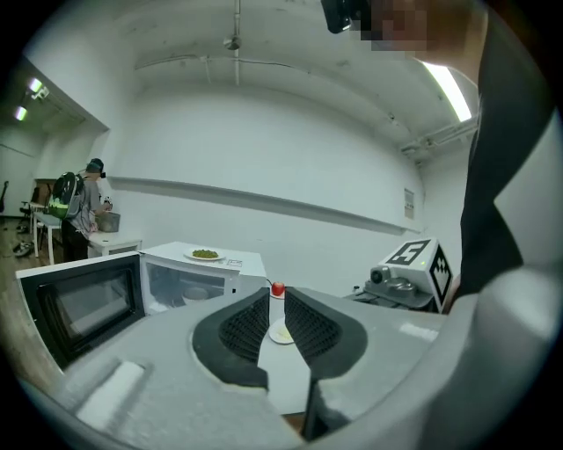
0.8m — is the spot at column 272, row 205 closer than that to the camera?
No
Is the spot at column 341, row 285 more in the foreground than the spot at column 261, row 250?
No
How far is the spot at column 306, row 134 located from the spot at column 380, row 246 (meters)? Answer in a sentence.
In the real scene, the spot at column 306, row 134 and the spot at column 380, row 246 are separated by 2.09m, point to point.
The spot at column 306, row 134 is less than 0.8m from camera, true?
No
